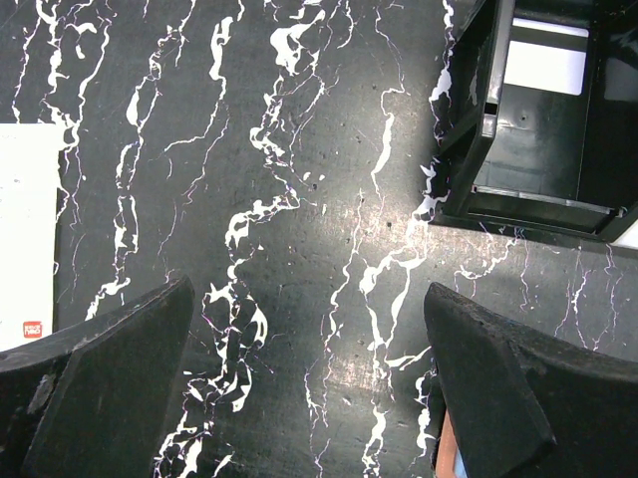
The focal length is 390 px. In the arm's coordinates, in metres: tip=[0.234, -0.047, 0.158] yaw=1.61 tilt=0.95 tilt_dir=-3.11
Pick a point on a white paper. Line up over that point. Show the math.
White paper: at (25, 229)
Spot straight below the gripper: (308, 282)
Offset right in the image ~ -0.218 m
Offset up in the image ~ 0.039 m
Image right, in the arm's axes = (cos(yaw), sin(yaw)) = (cos(1.61), sin(1.61)) = (-0.039, 0.999)
Image up, in the arm's axes = (-sin(yaw), cos(yaw)) = (-0.999, -0.039)
Move = offset right * image right + offset up * image up = -0.218 * (-0.039, 0.999) + 0.039 * (-0.999, -0.039) = (-0.030, -0.219) m
New position = tip + move = (0.234, -0.047) + (-0.030, -0.219) = (0.204, -0.266) m
Length of the move = sqrt((-0.030)**2 + (-0.219)**2) = 0.221 m
Lined up to begin with (within 0.02 m)? 0.221 >= 0.02, so no
